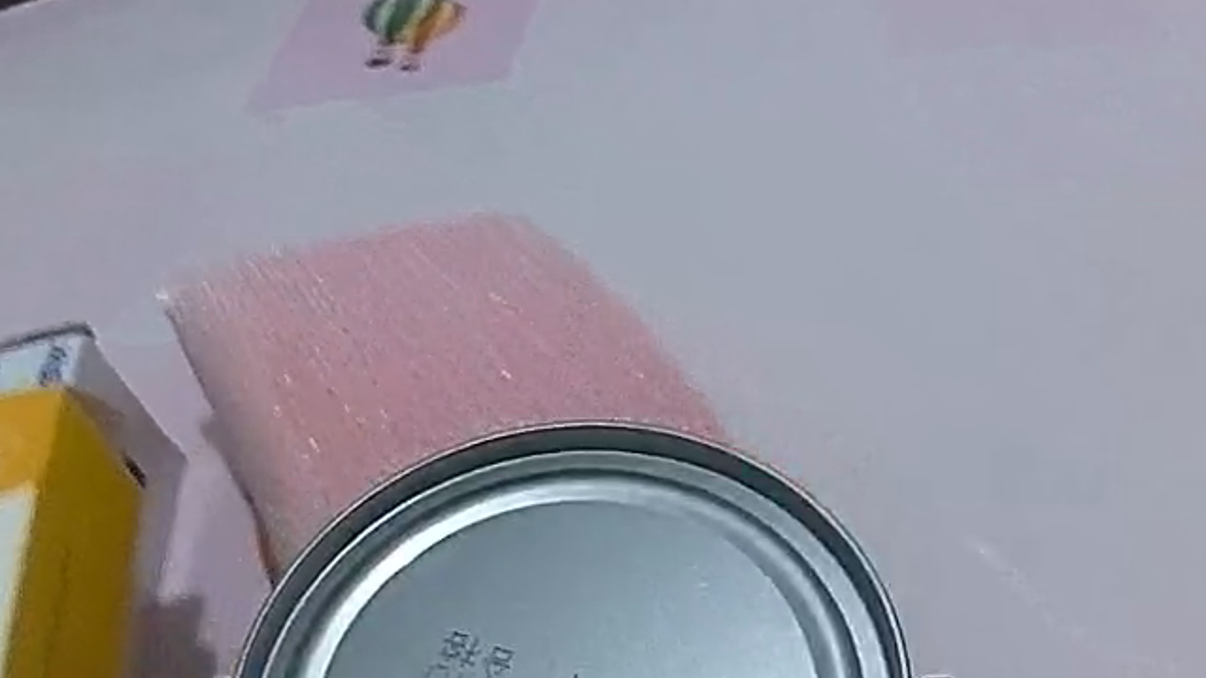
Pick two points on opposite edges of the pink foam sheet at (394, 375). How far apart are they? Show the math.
Real span ≈ 8.4 cm
Endpoints: (210, 428), (631, 308)
Span in the image = √((631 − 210)² + (428 − 308)²) = 438 px
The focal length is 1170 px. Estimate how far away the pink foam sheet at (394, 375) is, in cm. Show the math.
Depth = focal length × real span / span in the image = 1170 × 8.4 / 438 = 22.4 cm
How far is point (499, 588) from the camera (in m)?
0.110
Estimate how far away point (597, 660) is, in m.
0.103
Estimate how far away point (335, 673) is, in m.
0.106
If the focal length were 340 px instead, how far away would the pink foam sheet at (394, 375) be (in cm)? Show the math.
Depth = focal length × real span / span in the image = 340 × 8.4 / 438 = 6.5 cm
